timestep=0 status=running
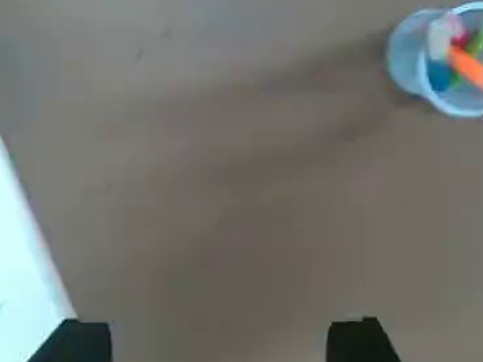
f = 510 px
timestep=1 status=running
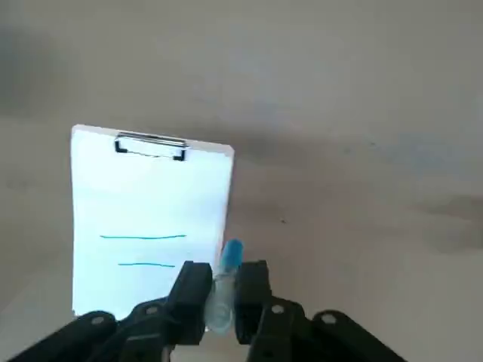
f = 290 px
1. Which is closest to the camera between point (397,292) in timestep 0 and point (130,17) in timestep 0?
point (130,17) in timestep 0
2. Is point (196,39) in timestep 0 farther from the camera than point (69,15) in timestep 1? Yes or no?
yes
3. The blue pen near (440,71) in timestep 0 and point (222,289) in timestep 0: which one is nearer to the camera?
the blue pen near (440,71) in timestep 0
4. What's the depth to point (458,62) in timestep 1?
36.3 cm
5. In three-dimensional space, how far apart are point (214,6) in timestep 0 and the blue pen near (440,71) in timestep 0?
21.1 cm
